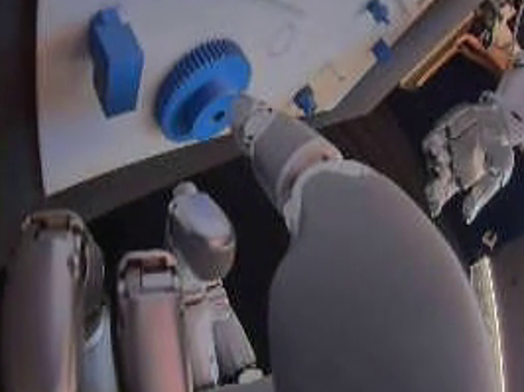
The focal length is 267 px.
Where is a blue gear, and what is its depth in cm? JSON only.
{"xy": [199, 85], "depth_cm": 12.7}
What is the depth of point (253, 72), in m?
0.17
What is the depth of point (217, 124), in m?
0.15
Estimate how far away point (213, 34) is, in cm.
12.0
